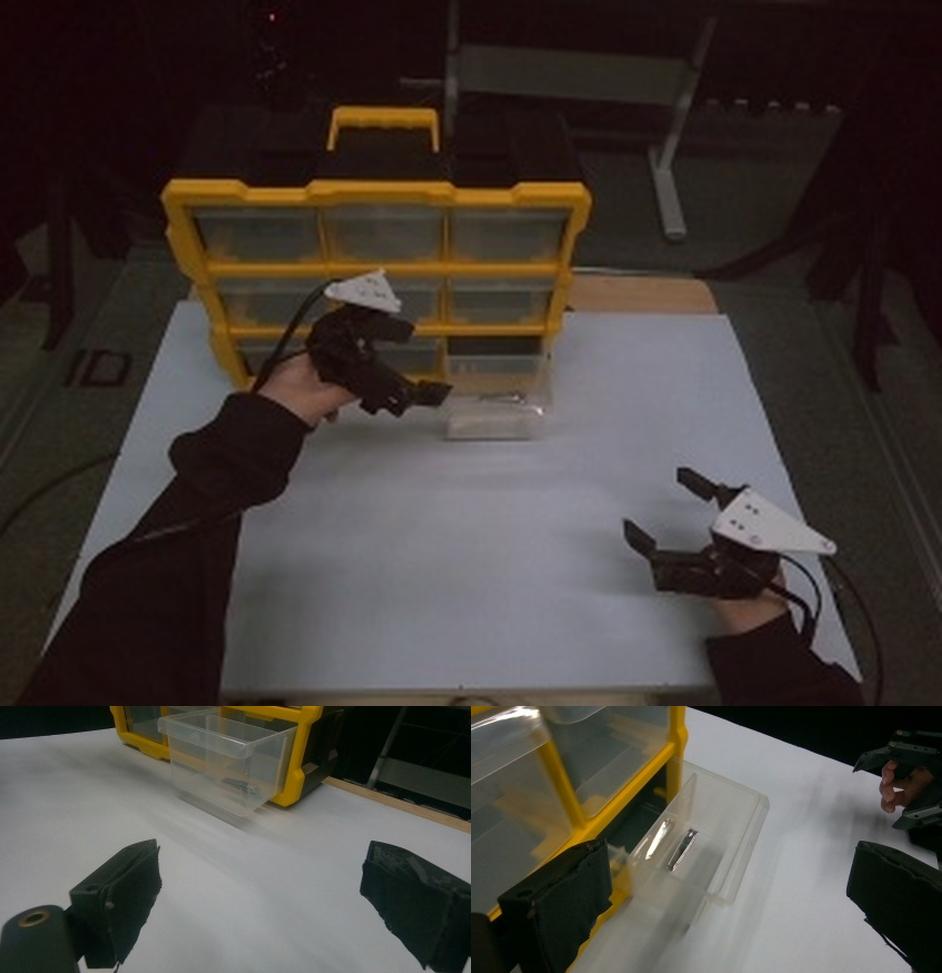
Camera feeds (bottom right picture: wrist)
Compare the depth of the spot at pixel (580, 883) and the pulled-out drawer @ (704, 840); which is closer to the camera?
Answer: The spot at pixel (580, 883).
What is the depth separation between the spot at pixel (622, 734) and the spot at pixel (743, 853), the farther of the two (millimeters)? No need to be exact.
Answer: 28 mm.
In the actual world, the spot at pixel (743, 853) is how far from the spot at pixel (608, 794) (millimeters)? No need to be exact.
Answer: 109 mm.
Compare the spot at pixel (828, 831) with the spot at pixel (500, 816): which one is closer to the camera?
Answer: The spot at pixel (500, 816).
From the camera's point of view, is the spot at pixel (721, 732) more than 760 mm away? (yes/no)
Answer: No.
